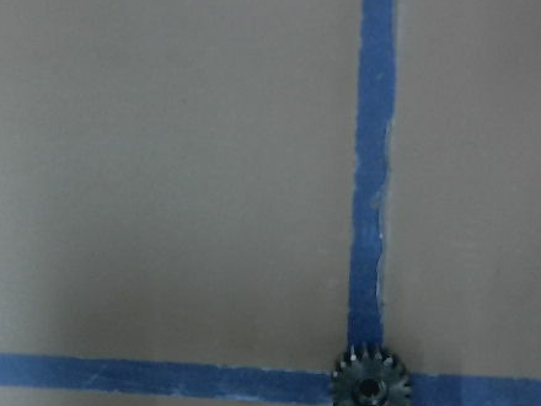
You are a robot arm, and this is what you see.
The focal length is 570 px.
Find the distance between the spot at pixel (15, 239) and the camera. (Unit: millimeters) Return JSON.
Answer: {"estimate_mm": 167}
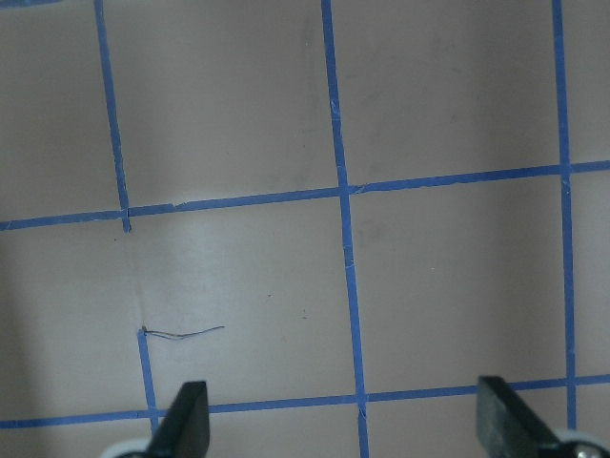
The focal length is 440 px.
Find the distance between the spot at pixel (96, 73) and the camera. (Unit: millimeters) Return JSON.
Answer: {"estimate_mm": 480}
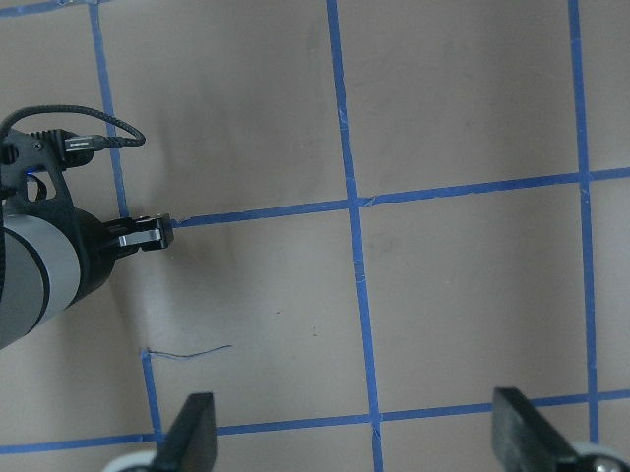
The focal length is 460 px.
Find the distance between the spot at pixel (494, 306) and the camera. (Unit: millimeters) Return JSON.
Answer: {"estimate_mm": 488}
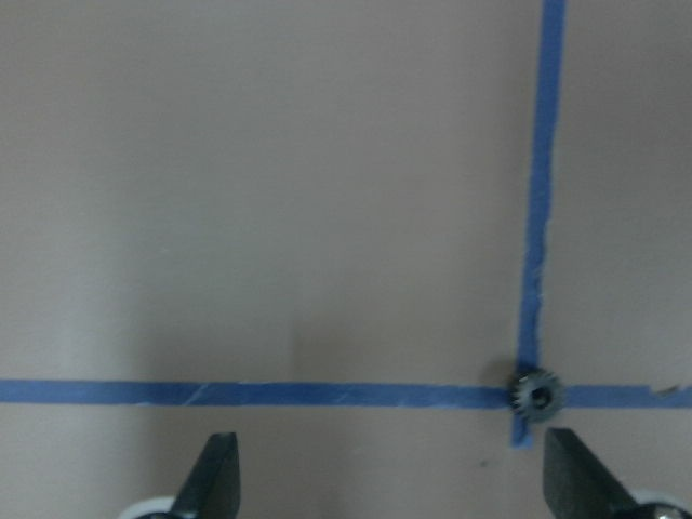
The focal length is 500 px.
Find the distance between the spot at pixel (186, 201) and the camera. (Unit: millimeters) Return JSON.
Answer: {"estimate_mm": 205}
